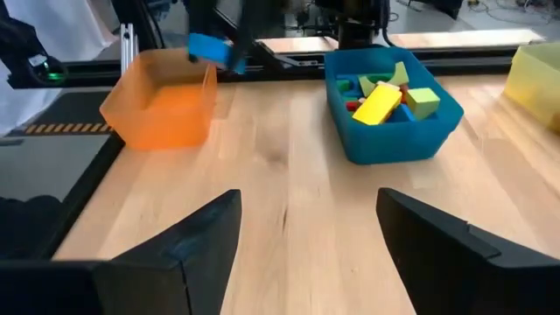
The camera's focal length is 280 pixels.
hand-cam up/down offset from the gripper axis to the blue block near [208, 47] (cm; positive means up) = 5.7
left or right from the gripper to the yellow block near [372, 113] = right
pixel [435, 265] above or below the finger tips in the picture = below
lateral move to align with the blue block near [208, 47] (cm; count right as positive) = -6.1
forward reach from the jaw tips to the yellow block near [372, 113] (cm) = 21.7
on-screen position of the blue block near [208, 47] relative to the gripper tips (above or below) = above
